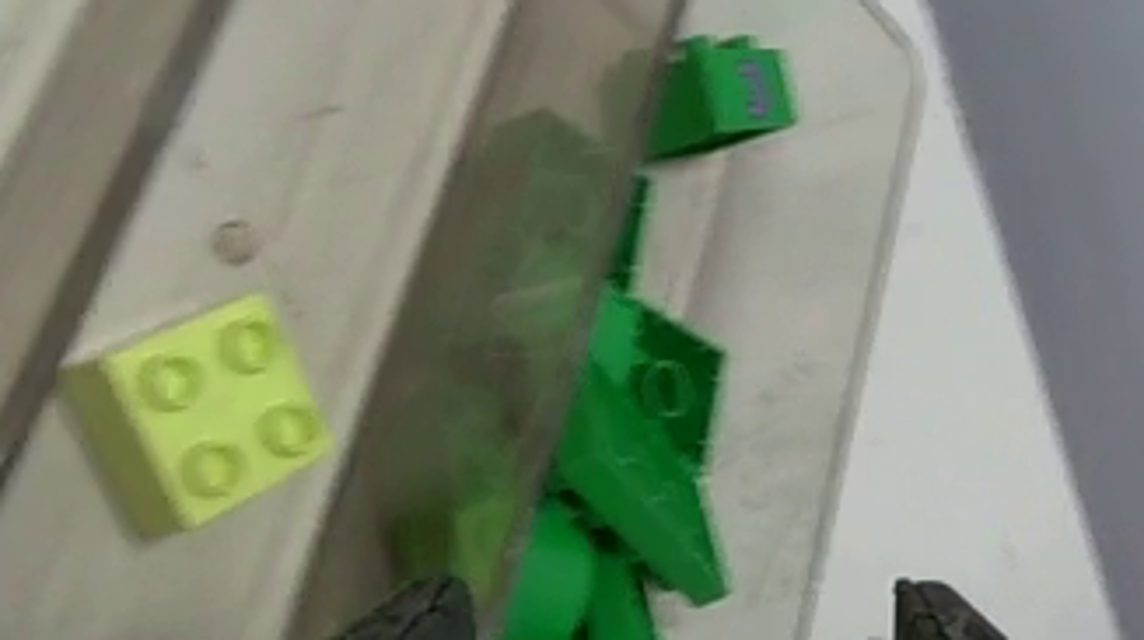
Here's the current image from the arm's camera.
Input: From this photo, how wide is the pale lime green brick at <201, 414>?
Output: 3.6 cm
